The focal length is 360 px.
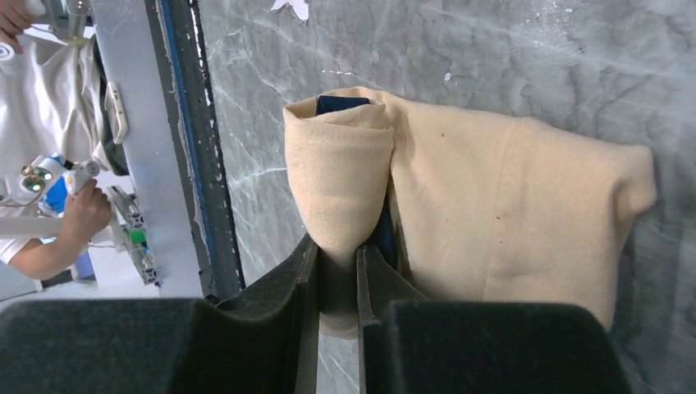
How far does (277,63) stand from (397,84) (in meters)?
0.08

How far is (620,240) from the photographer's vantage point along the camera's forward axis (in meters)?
0.08

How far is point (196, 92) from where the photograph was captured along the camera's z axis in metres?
0.28

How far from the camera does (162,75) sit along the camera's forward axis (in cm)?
33.6

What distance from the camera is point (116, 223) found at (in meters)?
0.89

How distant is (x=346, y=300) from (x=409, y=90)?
2.97 inches

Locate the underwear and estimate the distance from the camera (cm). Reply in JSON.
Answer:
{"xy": [492, 205], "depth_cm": 9.0}

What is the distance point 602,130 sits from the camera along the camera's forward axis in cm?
7.9

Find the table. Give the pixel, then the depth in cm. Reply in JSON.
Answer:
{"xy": [492, 50], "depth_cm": 9.5}

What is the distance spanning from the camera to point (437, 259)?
0.345 ft

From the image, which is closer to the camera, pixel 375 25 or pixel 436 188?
pixel 436 188

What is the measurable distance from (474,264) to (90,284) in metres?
2.51

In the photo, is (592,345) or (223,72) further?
(223,72)

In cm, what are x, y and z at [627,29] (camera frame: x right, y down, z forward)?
(5.6, -3.4, 7.2)

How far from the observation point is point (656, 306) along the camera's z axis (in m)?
0.08

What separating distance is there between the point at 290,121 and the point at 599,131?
0.276 feet

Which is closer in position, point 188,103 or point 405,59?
point 405,59

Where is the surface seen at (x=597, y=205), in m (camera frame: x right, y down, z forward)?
(0.050, 0.002, 0.072)

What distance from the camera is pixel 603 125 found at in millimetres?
79
